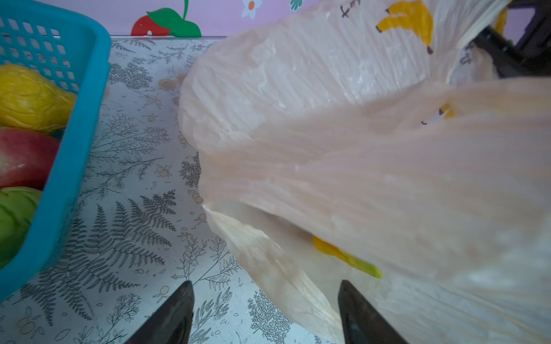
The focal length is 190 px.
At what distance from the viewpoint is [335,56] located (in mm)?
152

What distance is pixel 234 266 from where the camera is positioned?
0.823ft

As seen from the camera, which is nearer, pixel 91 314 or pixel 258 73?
pixel 258 73

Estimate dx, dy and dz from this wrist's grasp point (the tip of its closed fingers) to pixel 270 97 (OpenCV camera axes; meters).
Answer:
(0.003, -0.110, 0.053)

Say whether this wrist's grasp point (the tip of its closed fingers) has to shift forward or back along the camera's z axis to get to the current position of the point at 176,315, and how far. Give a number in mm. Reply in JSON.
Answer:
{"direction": "back", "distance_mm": 20}

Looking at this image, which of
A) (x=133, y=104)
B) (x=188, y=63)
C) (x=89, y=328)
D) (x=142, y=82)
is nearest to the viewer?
(x=89, y=328)

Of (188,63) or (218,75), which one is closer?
(218,75)

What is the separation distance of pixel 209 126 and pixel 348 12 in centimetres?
14.4

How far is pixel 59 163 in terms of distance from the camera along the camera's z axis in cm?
14.1

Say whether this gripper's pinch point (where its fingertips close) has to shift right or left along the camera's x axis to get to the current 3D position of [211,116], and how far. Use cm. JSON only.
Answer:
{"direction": "left", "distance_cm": 4.1}

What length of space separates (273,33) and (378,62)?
86 millimetres

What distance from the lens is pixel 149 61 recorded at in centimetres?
35.4

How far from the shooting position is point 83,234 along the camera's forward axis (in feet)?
0.692

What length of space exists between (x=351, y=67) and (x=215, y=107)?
0.111 m

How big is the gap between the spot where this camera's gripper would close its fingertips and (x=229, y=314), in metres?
0.169

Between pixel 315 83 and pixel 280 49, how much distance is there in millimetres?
37

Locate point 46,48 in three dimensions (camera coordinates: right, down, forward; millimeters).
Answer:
(-247, -139, 215)

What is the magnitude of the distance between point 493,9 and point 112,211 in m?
0.397

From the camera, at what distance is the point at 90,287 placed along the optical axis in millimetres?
195

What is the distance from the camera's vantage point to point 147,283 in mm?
212

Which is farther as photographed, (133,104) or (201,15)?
(201,15)

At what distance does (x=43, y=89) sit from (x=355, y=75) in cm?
31.6

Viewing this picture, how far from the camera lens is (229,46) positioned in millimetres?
163

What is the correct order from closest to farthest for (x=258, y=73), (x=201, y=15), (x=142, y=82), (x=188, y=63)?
(x=258, y=73) < (x=142, y=82) < (x=188, y=63) < (x=201, y=15)

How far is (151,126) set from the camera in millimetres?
298

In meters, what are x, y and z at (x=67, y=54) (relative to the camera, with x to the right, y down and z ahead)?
(-0.229, -0.137, 0.221)

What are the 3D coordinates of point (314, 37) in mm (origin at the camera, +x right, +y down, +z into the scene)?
(38, -107, 153)
